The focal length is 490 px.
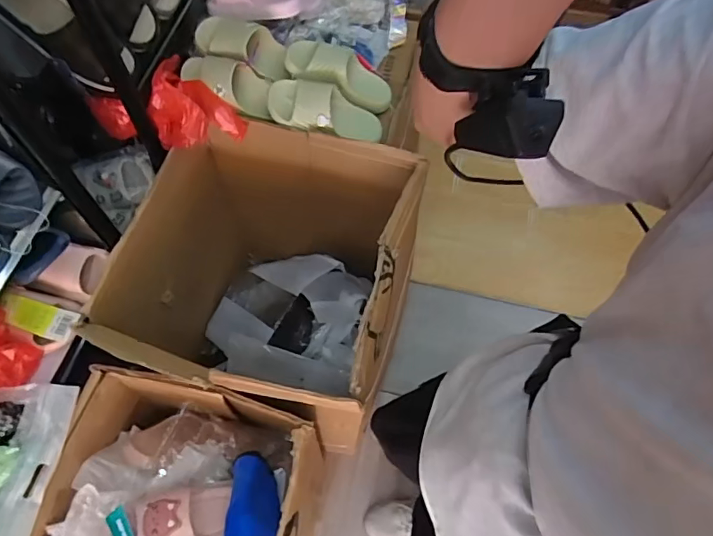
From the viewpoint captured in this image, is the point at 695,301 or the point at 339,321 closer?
the point at 695,301

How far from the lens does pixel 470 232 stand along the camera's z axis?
5.976 ft

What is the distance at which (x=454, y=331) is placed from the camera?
1710 mm

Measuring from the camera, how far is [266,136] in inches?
38.49

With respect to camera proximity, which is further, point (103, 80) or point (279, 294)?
point (279, 294)

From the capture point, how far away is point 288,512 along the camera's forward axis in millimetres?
784

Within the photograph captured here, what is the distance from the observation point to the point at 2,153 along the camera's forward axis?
0.714 metres

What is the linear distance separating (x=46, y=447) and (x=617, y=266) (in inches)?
66.36

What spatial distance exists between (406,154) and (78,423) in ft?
2.528

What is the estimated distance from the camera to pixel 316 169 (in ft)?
3.440

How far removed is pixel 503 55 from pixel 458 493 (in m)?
0.449

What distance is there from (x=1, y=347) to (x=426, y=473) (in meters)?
0.725

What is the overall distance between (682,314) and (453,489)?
33.6cm

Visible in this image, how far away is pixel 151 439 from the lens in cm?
101.8

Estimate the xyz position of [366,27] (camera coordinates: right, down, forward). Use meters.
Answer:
(0.024, -0.584, 1.181)

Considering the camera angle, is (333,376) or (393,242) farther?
(333,376)

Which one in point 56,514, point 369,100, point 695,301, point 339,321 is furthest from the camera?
point 339,321

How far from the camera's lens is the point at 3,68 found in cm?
93.5

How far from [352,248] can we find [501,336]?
2.181ft

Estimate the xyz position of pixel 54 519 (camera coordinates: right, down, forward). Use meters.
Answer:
(-0.530, 0.441, 0.853)

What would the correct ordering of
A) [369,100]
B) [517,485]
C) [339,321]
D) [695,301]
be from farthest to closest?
[339,321] → [369,100] → [517,485] → [695,301]

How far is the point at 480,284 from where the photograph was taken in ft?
5.794

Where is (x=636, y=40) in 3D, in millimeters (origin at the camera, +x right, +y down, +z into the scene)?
(171, -139, 296)
